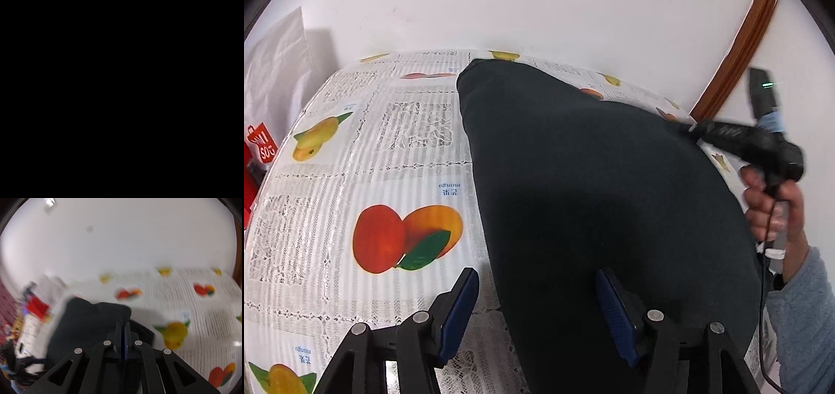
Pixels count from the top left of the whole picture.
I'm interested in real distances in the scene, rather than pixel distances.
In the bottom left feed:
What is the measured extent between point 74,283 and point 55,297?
0.643ft

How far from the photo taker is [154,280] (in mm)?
288

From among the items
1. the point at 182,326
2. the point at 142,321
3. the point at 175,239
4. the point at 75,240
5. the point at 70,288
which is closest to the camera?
the point at 182,326

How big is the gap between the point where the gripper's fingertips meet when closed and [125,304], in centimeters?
12.7

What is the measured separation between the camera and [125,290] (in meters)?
0.296

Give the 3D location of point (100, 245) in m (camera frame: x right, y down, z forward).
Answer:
(-0.088, -0.219, 0.311)

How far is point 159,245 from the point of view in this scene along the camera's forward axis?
267 mm

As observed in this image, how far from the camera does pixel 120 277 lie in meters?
0.359

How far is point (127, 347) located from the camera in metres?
0.072

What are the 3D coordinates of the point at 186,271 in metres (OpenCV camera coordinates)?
(0.235, -0.110, 0.275)

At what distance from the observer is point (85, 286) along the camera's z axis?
0.400 metres

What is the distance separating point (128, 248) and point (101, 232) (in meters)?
0.121

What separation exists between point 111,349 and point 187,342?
0.155m

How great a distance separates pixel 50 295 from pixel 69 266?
25.3cm

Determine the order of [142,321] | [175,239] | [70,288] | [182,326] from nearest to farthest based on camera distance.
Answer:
[182,326] < [142,321] < [175,239] < [70,288]

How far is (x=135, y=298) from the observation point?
25.9 centimetres

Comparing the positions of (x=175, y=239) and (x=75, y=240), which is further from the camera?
(x=75, y=240)

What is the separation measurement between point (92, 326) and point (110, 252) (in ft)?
0.929

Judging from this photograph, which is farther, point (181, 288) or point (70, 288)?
point (70, 288)

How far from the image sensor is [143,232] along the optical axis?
0.248m

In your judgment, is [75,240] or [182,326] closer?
[182,326]

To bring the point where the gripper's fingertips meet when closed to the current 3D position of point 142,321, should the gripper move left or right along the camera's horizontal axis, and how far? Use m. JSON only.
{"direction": "right", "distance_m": 0.043}

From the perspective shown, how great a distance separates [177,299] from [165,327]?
8.5cm

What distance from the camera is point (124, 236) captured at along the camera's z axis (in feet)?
0.890

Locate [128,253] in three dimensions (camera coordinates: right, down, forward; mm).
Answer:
(20, -177, 317)

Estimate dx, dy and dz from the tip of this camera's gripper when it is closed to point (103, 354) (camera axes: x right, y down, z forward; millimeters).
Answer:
(-15, 4, -68)

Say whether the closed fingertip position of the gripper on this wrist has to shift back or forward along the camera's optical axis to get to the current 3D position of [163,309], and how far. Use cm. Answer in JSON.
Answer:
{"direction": "forward", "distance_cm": 7.8}
